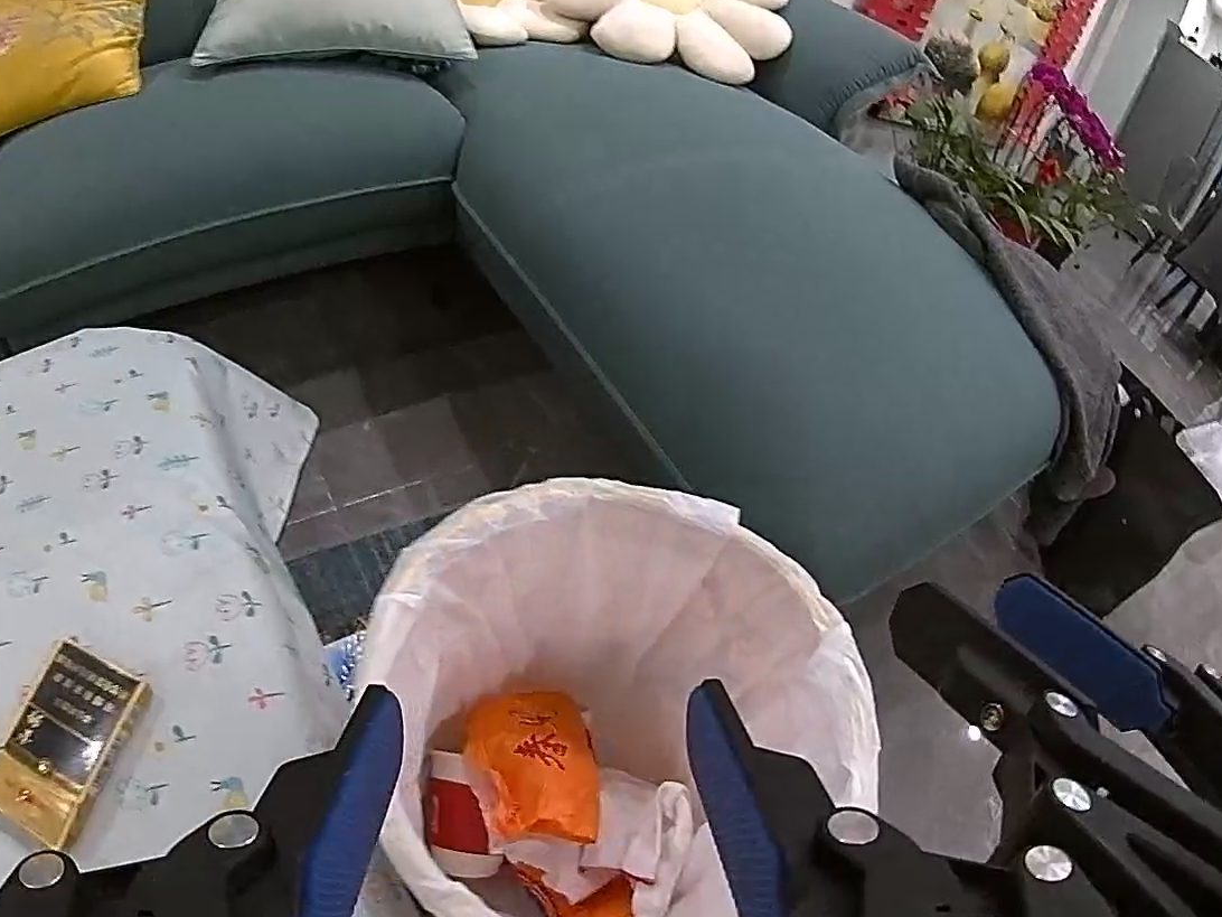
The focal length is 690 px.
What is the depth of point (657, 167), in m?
0.747
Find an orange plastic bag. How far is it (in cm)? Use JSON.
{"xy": [528, 740], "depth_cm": 41.9}
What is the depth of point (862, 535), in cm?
52.9
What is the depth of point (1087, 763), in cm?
7.7
